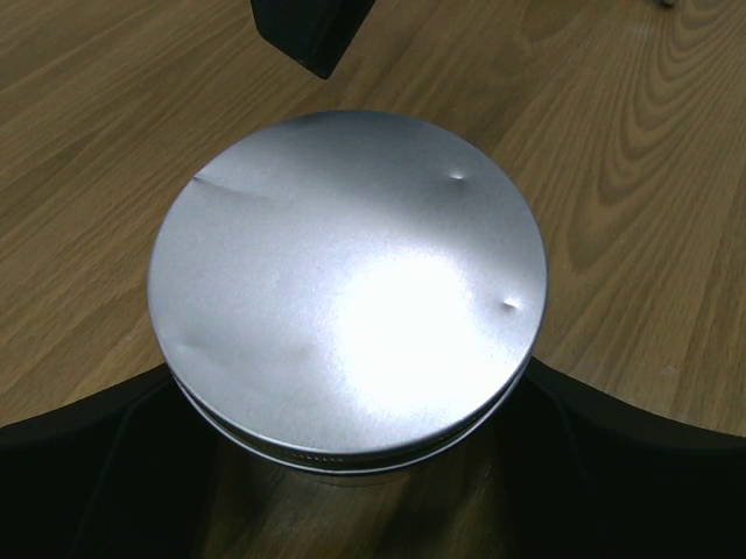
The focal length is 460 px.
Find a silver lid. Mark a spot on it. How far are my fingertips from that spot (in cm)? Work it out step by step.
Where the fingertips would meet: at (356, 342), depth ≈ 14.9 cm
Silver lid: at (347, 276), depth ≈ 9.0 cm
Ahead = object depth − fingertip depth = 9.0 − 14.9 = -5.9 cm
Right of the fingertips ≈ 0.1 cm
Down from the fingertips ≈ -2.0 cm
Distance = √(ahead² + right² + down²) = √((-5.9)² + 0.1² + (-2.0)²) = 6.2 cm
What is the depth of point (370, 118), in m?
0.111
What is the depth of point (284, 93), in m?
0.216
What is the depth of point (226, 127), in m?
0.205
